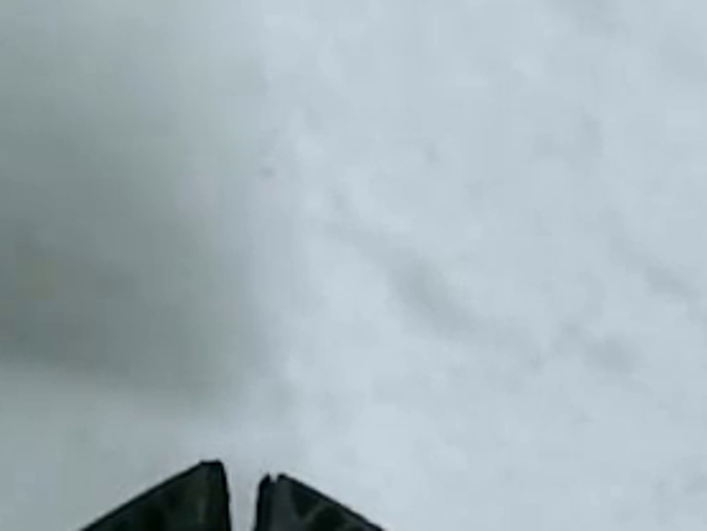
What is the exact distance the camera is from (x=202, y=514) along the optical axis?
0.381 feet

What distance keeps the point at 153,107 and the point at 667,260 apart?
2.30 inches

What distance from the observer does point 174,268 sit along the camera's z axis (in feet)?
0.429

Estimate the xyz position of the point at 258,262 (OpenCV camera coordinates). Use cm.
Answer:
(-1.1, 0.0, 13.0)

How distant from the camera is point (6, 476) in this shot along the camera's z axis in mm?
144

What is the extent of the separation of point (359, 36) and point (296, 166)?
1.6 centimetres

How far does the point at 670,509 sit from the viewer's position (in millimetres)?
143

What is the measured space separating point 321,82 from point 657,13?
3.4 cm

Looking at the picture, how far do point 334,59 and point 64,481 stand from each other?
6.5 centimetres

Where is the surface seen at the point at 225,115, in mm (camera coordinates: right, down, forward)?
(-14, -16, 123)

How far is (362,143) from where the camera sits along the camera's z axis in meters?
0.124

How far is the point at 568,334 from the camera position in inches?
5.24

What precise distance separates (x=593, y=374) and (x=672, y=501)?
2.1 cm

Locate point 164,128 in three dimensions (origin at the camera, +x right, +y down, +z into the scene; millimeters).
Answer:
(-20, -15, 124)

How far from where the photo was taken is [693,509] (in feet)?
0.470

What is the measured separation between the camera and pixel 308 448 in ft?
0.462

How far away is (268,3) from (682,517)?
0.080 meters

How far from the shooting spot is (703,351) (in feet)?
0.439
